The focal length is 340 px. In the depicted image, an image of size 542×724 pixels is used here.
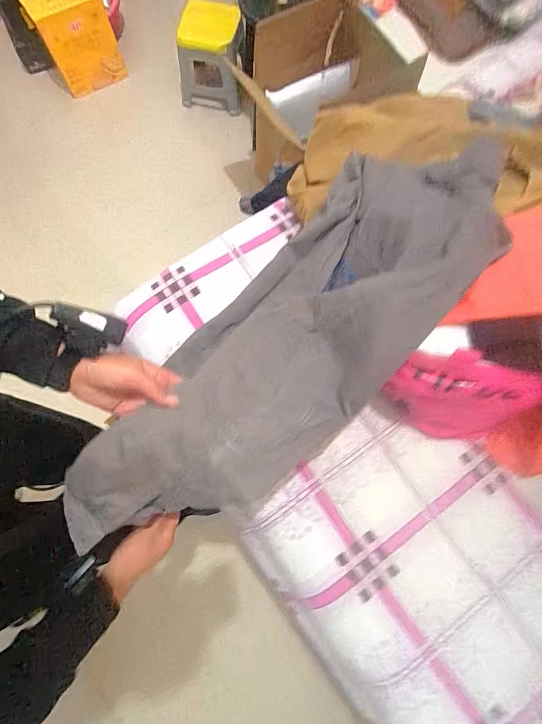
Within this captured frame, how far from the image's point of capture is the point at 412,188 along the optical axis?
52.7 centimetres

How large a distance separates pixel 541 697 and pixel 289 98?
1.677 metres

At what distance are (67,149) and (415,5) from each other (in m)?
1.774

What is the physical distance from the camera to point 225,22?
4.278ft

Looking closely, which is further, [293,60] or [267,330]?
[293,60]

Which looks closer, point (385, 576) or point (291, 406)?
point (291, 406)

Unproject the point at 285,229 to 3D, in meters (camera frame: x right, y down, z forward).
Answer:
(0.031, -0.287, 0.733)

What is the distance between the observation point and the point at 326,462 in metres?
0.621

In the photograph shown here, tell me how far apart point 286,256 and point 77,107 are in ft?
7.077

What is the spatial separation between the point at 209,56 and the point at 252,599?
218.7 cm

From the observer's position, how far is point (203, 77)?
1.442 meters

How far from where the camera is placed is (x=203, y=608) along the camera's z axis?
1.367m

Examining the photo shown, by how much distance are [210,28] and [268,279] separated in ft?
4.625

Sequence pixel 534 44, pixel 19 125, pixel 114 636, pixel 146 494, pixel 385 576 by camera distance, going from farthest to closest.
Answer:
pixel 19 125 → pixel 114 636 → pixel 534 44 → pixel 385 576 → pixel 146 494

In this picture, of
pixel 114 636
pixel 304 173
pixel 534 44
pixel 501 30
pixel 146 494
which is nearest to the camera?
pixel 146 494

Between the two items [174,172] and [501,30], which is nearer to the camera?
[501,30]

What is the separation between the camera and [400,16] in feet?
3.734

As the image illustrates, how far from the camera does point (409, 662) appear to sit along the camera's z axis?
558mm

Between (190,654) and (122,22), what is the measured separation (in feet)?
9.825

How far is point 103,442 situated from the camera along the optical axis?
356 millimetres

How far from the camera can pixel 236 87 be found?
1.420 meters

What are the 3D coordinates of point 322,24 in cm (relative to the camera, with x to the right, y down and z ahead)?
(18.1, -117.9, 118.0)

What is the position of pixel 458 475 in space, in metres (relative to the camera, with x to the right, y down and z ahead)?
(0.352, 0.212, 0.632)
